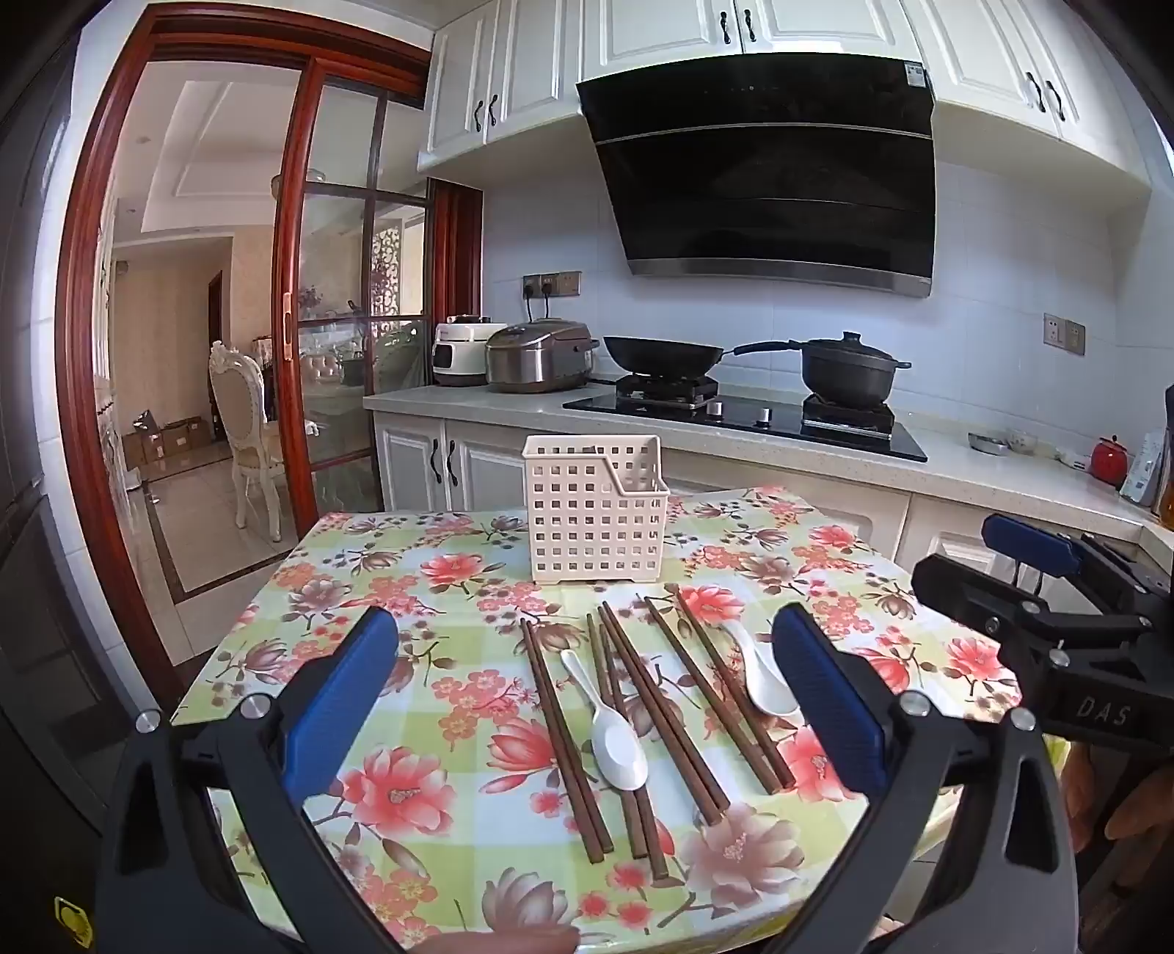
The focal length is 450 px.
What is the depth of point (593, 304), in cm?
149.8
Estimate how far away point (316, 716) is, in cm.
7.0
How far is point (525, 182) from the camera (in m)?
1.499
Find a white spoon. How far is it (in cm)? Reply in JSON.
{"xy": [768, 690], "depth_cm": 30.7}
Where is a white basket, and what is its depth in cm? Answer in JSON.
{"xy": [596, 494], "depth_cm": 45.4}
